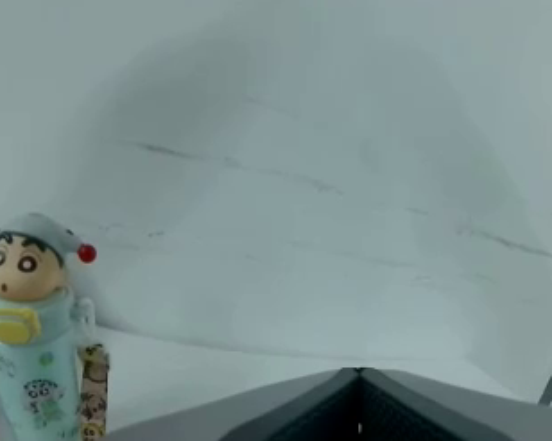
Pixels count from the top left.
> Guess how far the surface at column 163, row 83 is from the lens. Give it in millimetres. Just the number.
412
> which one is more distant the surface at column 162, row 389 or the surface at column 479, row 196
surface at column 479, row 196
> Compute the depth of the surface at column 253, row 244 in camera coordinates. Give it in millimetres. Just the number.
457
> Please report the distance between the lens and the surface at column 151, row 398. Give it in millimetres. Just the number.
304
